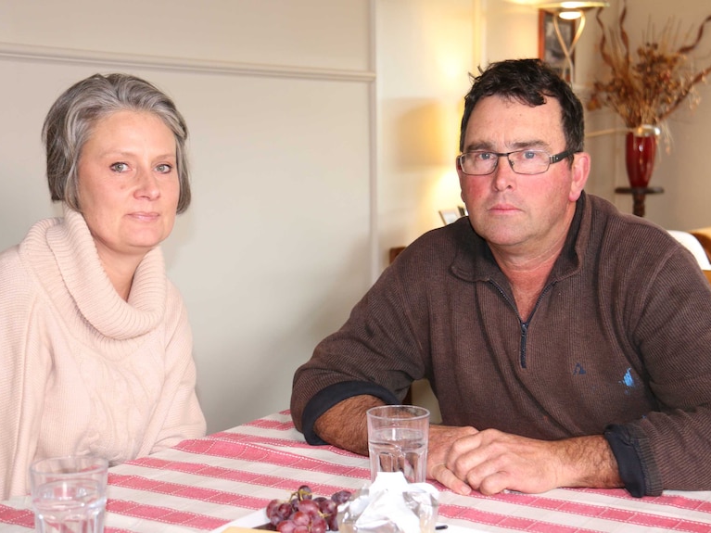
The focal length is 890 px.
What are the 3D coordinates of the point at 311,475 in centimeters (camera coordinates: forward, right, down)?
(140, -7, 33)

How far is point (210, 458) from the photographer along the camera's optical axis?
1486mm

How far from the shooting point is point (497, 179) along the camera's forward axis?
5.78 feet

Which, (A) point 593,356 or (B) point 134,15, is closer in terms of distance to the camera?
(A) point 593,356

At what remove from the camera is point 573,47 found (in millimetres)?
5213

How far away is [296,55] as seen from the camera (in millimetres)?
3573

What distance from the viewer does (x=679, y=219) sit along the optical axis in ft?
18.8

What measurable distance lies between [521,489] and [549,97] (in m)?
0.85

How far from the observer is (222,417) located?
11.3 ft

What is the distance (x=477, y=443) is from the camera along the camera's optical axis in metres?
1.39

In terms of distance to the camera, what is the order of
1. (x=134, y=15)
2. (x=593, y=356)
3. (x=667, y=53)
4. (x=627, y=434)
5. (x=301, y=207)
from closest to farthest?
(x=627, y=434)
(x=593, y=356)
(x=134, y=15)
(x=301, y=207)
(x=667, y=53)

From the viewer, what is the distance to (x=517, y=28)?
4979 mm

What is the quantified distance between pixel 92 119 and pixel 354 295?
2379mm

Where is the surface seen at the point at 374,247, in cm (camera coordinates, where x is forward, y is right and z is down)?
(407, 9, -9)

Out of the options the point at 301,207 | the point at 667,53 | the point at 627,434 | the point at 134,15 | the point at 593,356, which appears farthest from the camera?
the point at 667,53

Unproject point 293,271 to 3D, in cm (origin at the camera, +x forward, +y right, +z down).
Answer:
(371, -26, 2)

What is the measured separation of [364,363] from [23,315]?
658 millimetres

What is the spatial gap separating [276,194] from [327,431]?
2.12 meters

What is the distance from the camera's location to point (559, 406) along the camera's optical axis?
5.68 ft

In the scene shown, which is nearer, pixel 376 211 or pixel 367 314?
pixel 367 314

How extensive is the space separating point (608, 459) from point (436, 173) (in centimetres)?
322

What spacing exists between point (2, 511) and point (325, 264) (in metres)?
2.66
